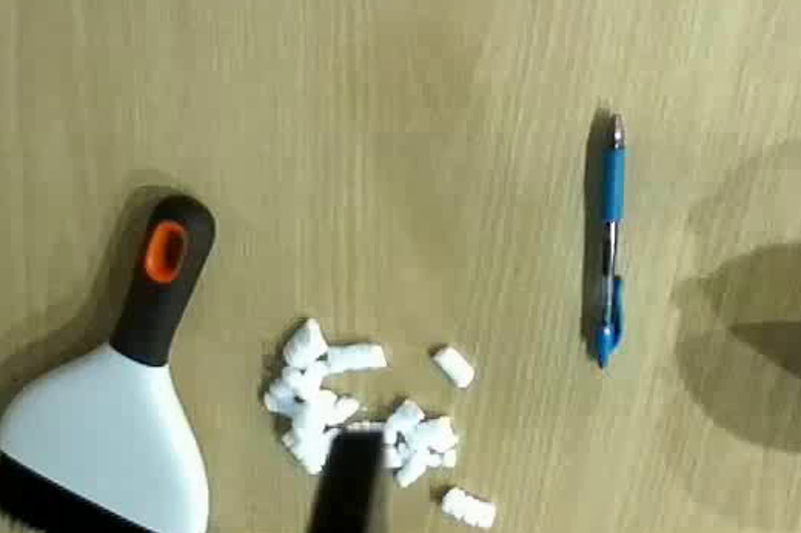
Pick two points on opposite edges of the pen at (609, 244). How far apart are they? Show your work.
Real size ~ 13.0 cm
Edges: (608, 358), (611, 119)
Size in pixels = sqrt((611 - 608)**2 + (358 - 119)**2) = 239 px
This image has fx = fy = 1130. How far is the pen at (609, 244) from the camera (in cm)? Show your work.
Depth = focal length * real size / size in pixels = 1130 * 13.0 / 239 = 61.5 cm
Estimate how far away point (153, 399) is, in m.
0.664
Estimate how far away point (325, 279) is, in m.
0.629
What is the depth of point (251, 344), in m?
0.661
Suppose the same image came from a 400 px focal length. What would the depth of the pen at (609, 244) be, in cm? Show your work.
Depth = focal length * real size / size in pixels = 400 * 13.0 / 239 = 21.8 cm
